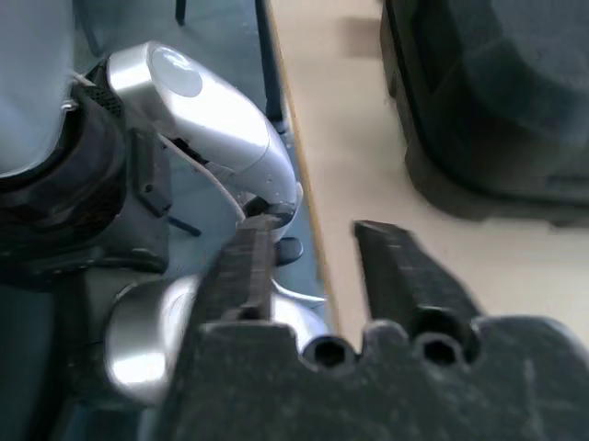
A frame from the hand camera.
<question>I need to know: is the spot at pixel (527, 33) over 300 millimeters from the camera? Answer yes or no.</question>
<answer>No</answer>
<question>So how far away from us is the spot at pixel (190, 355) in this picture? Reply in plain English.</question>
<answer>The camera's distance to the spot at pixel (190, 355) comes out to 61 millimeters.</answer>
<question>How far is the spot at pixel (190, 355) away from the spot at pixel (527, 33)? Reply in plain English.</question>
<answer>As the crow flies, the spot at pixel (190, 355) to the spot at pixel (527, 33) is 203 millimeters.</answer>
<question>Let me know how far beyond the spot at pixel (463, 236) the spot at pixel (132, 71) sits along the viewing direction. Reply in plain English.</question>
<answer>The spot at pixel (132, 71) is farther from the camera than the spot at pixel (463, 236) by 133 millimeters.</answer>
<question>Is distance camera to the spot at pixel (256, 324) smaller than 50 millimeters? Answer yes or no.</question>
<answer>No</answer>
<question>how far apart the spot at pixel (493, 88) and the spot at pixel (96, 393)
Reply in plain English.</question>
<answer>The spot at pixel (96, 393) lies at a distance from the spot at pixel (493, 88) of about 294 millimeters.</answer>
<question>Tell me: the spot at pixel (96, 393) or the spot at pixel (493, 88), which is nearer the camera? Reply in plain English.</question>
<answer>Of the spot at pixel (96, 393) and the spot at pixel (493, 88), the camera is closer to the spot at pixel (493, 88).</answer>
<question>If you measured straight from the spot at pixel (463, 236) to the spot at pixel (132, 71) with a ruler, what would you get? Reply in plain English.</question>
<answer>Between the spot at pixel (463, 236) and the spot at pixel (132, 71), the distance is 298 millimeters.</answer>
